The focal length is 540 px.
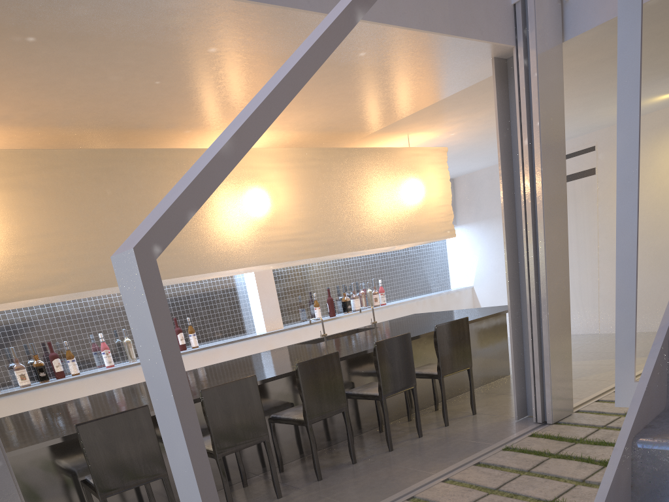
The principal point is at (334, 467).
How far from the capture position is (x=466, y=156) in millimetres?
3342

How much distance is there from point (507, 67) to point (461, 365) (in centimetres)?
100

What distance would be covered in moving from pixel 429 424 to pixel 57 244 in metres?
1.51

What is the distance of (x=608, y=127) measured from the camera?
3.23 metres

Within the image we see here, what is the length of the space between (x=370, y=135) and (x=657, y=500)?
7.87 ft

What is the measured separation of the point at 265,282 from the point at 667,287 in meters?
2.45

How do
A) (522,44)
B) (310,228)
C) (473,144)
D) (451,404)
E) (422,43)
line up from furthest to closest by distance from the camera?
(473,144)
(451,404)
(310,228)
(522,44)
(422,43)

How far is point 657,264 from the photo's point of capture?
10.7 ft

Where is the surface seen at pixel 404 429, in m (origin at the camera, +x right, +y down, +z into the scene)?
(0.30, -0.16, 2.30)

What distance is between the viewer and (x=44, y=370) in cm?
264

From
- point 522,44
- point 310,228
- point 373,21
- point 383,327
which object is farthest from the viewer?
point 383,327

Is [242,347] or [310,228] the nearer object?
[310,228]

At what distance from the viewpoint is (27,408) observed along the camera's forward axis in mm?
2535

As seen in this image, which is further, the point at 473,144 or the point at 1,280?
the point at 473,144

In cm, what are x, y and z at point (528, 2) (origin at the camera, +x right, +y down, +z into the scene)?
(58, -139, 160)

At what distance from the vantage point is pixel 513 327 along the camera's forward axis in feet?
6.62

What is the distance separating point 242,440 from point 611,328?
3.02 metres

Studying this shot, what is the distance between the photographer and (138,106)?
161 cm

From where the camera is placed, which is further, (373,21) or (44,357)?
(44,357)

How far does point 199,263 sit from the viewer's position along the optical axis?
198cm

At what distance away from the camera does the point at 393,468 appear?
1.86m

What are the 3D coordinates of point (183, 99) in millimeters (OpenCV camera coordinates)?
(-455, -1105, 1616)

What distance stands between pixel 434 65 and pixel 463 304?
2.69 m
